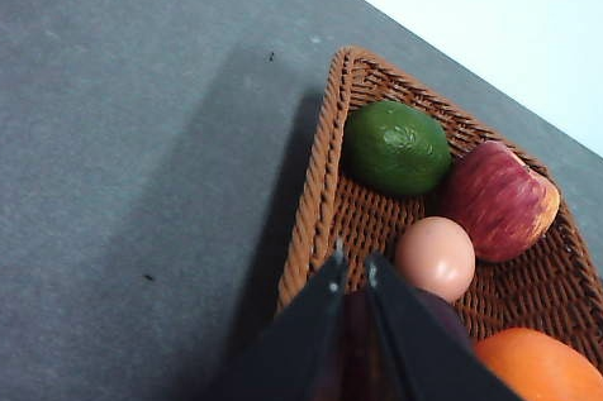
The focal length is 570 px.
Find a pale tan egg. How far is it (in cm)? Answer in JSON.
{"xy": [433, 258], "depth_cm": 29.6}
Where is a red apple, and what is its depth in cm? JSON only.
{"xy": [501, 200], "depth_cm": 35.1}
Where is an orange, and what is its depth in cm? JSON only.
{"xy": [549, 380], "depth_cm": 23.6}
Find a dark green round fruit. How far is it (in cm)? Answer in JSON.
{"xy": [397, 147], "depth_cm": 34.8}
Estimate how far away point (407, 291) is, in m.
0.107
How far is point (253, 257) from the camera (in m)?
0.287
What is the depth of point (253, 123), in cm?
37.5
